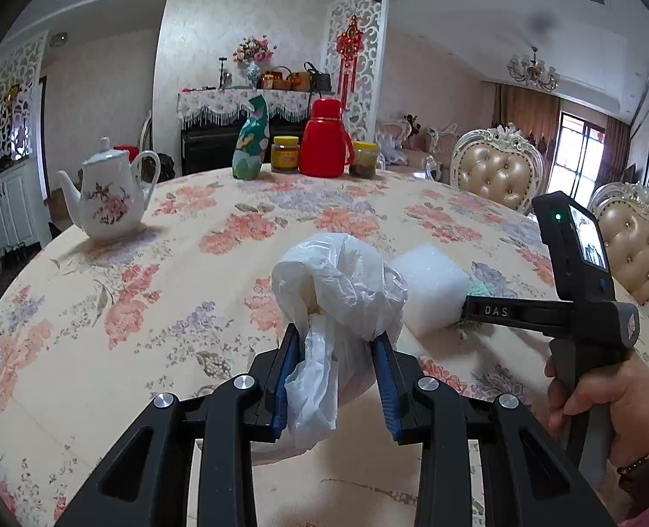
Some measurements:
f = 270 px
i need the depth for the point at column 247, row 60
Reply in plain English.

The camera is separated from the point at column 247, row 60 by 194.1cm.

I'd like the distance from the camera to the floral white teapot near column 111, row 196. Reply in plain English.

The distance from the camera to the floral white teapot near column 111, row 196 is 30.4cm.

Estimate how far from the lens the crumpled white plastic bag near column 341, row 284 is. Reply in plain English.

The depth at the crumpled white plastic bag near column 341, row 284 is 9.9cm.

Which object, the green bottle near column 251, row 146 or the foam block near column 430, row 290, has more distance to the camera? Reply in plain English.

Between the green bottle near column 251, row 146 and the foam block near column 430, row 290, the more distant from the lens is the green bottle.

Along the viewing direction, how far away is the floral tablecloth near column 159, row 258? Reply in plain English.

The z-distance from the camera to the floral tablecloth near column 159, row 258 is 31.9cm.

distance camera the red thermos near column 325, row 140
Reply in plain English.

The red thermos near column 325, row 140 lies at roughly 71.2cm from the camera.

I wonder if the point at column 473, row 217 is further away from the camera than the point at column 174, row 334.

Yes.

